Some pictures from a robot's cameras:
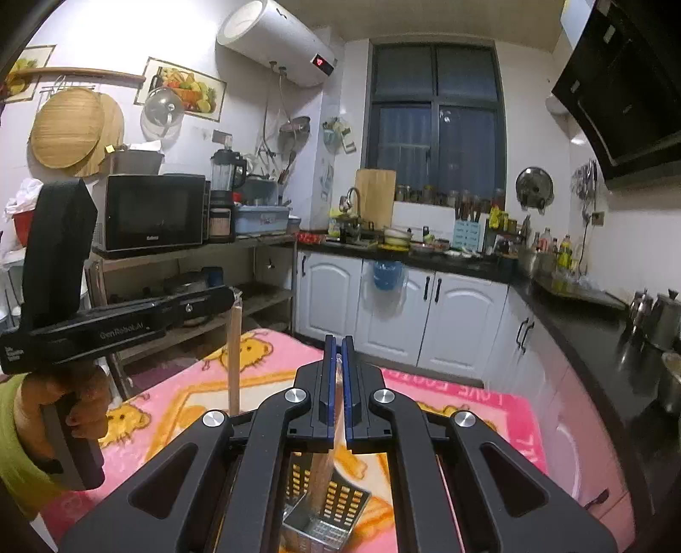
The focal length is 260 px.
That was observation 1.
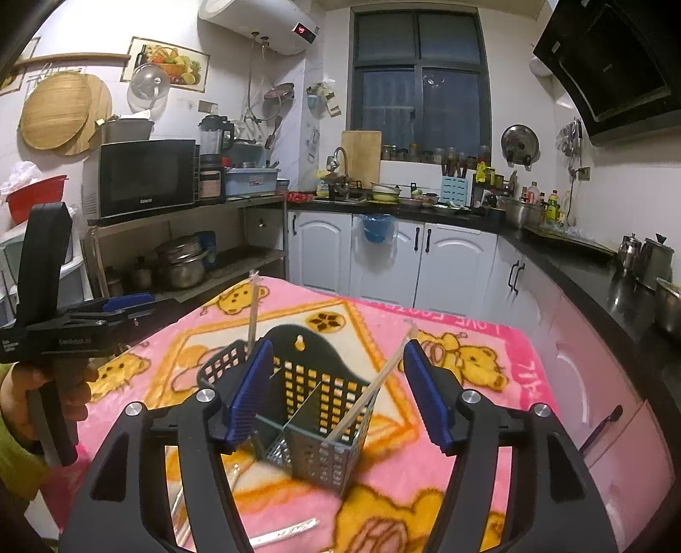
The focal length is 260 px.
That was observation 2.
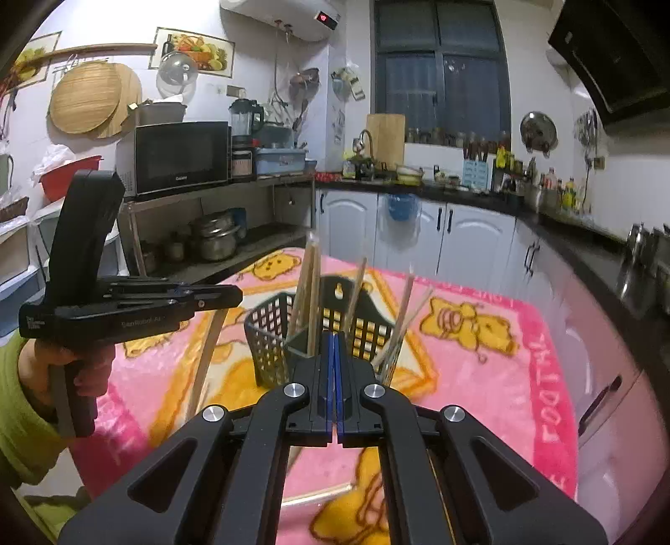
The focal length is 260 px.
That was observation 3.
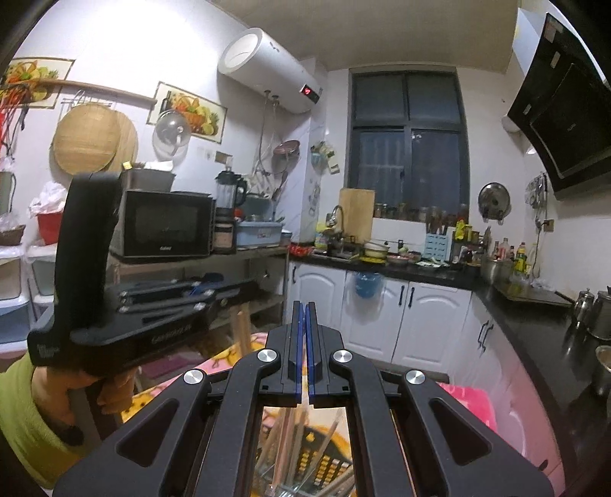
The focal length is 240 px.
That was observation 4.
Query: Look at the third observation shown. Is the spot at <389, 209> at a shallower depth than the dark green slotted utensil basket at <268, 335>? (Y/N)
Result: N
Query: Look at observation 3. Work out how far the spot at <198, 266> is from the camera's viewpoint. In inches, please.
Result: 42.3
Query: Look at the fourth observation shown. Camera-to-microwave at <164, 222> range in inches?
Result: 31.9
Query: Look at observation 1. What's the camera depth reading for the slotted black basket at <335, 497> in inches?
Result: 8.4
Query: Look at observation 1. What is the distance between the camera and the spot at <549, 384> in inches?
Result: 18.6
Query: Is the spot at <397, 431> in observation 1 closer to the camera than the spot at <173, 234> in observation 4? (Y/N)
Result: Y
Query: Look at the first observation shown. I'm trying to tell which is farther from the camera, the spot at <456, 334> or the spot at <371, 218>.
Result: spot at <371, 218>
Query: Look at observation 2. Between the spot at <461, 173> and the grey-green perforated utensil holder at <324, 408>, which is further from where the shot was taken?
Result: spot at <461, 173>
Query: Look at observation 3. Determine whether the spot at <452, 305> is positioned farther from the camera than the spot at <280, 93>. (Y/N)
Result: N
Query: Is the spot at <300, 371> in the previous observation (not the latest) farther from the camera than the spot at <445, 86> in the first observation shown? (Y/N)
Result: N
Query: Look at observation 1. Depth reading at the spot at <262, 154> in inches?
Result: 63.6
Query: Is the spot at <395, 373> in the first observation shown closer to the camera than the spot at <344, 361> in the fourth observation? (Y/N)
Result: N
